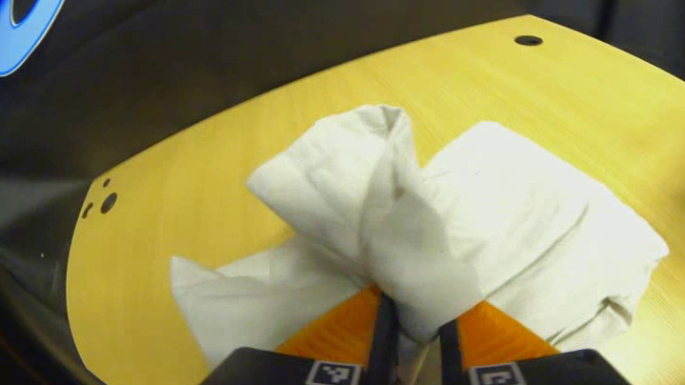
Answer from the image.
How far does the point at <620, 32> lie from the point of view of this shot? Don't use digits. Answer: thirty-three centimetres
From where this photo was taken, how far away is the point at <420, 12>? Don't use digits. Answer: thirty-three centimetres
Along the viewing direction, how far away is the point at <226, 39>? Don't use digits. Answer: thirty-one centimetres
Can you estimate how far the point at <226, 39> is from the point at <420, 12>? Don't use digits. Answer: twenty-five centimetres
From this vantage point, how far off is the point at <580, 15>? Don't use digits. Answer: thirty-four centimetres
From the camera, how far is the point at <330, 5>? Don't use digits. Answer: thirty centimetres
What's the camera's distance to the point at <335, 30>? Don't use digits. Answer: thirty-three centimetres
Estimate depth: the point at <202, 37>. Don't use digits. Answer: thirty centimetres
